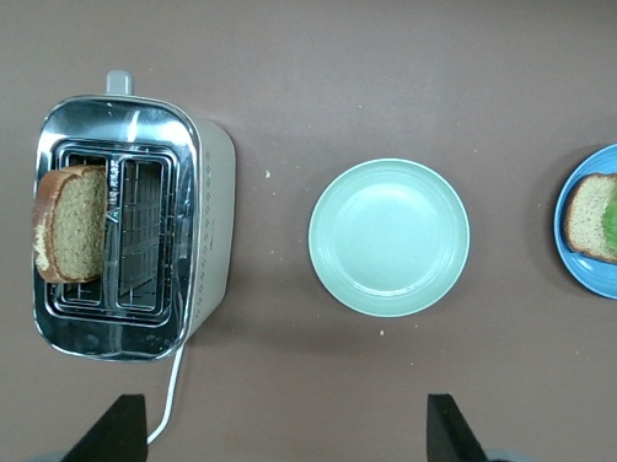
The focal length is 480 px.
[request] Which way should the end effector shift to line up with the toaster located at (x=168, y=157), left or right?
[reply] Left
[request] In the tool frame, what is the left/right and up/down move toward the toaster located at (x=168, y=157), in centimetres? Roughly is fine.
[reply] Left: 12 centimetres, then up: 10 centimetres
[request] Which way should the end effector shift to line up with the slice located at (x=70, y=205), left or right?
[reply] Left
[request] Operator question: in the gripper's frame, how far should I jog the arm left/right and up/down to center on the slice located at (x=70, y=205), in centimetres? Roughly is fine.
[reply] Left: 21 centimetres, then up: 6 centimetres
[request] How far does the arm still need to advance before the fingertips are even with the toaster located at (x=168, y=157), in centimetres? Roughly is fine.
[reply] About 27 centimetres
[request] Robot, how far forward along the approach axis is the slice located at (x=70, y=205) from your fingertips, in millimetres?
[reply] About 251 millimetres
